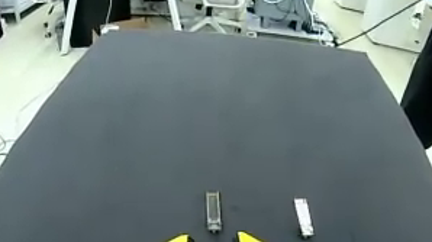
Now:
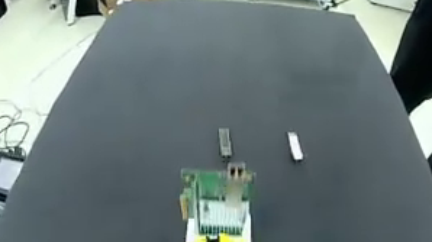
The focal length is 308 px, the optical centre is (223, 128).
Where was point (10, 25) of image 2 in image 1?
[5, 50]
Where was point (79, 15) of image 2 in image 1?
[73, 45]
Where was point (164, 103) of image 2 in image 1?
[139, 153]
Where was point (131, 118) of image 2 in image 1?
[97, 169]
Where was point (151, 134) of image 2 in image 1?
[119, 192]
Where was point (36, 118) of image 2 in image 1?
hidden
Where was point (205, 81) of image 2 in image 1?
[192, 127]
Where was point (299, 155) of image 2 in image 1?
[309, 228]
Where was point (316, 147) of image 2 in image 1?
[331, 215]
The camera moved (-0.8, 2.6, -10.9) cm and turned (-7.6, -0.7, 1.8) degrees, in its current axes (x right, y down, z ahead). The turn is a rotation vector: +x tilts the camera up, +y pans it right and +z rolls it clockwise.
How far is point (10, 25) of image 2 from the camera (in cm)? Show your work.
Same point in image 1: (5, 50)
Lens distortion: too large to triangulate
Estimated depth ≈ 229.9 cm
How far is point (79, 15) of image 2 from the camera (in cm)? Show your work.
Same point in image 1: (73, 45)
Lens distortion: too large to triangulate
Estimated depth ≈ 230.5 cm
